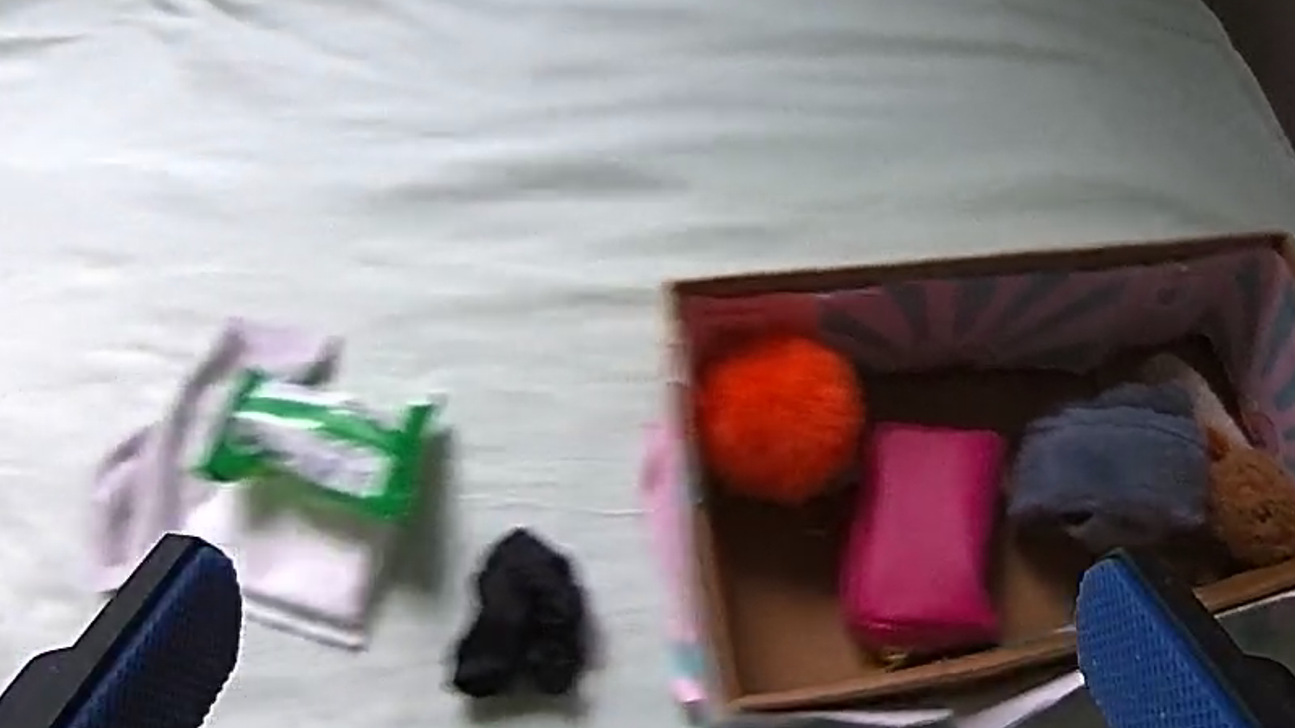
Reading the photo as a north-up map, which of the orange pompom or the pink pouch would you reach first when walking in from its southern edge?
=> the pink pouch
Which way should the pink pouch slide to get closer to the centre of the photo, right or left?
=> left
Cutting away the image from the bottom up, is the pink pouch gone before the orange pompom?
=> yes
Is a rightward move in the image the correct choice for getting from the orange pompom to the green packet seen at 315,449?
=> no
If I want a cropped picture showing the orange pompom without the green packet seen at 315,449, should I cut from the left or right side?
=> left
